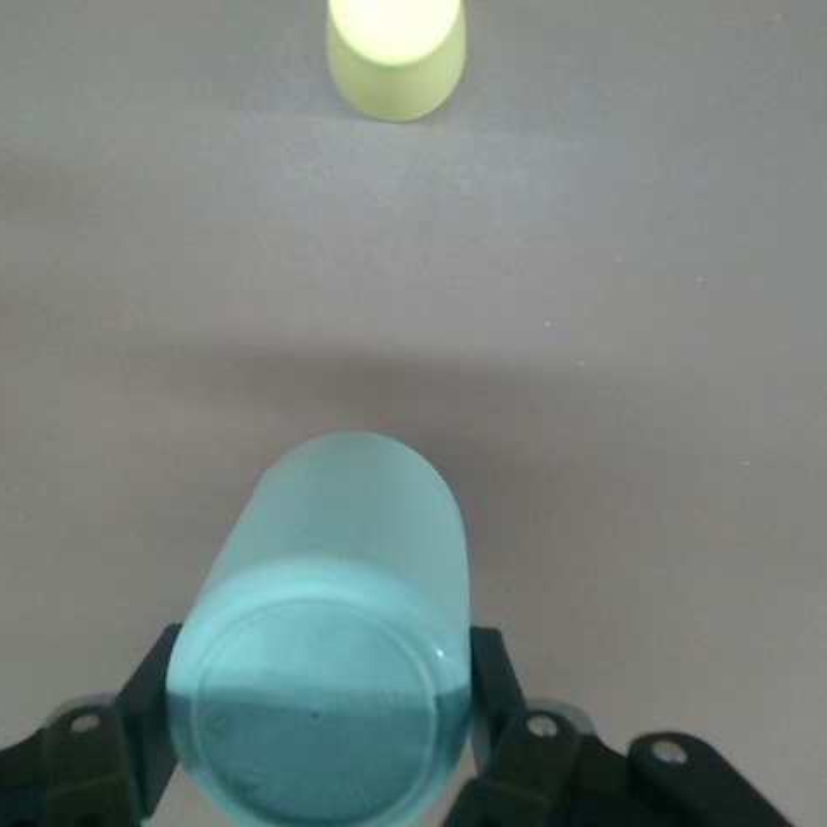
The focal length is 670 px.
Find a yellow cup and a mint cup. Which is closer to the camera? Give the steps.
Yellow cup: at (395, 50), depth ≈ 28.8 cm
Mint cup: at (317, 672), depth ≈ 11.1 cm
Comparison: 11.1 < 28.8
Answer: mint cup
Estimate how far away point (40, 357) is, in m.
0.41
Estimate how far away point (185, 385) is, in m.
0.41
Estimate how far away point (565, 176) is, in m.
0.38
